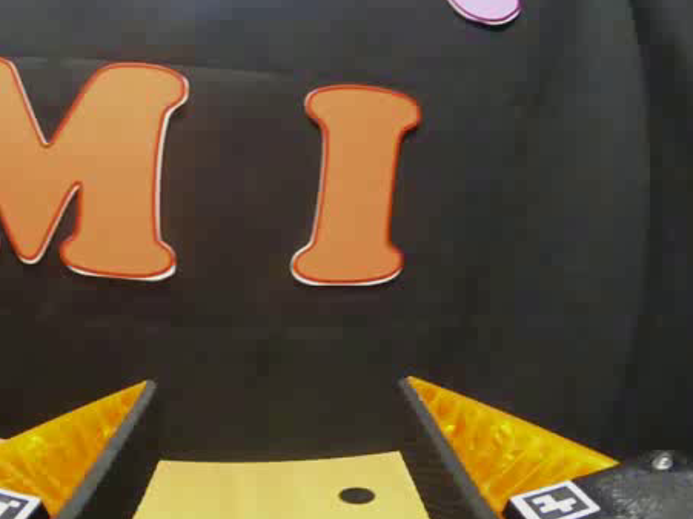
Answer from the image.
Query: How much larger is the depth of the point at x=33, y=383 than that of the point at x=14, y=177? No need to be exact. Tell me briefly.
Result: About 8 centimetres further away.
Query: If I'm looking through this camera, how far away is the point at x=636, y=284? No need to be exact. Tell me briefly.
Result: About 77 centimetres from the camera.
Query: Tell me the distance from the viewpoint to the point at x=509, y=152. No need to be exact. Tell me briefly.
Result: Estimated at 69 centimetres.
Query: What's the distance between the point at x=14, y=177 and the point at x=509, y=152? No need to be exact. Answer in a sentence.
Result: I get 69 centimetres.
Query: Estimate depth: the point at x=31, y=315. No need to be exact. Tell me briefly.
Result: About 56 centimetres from the camera.
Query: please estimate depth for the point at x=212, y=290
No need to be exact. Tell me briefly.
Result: About 62 centimetres.
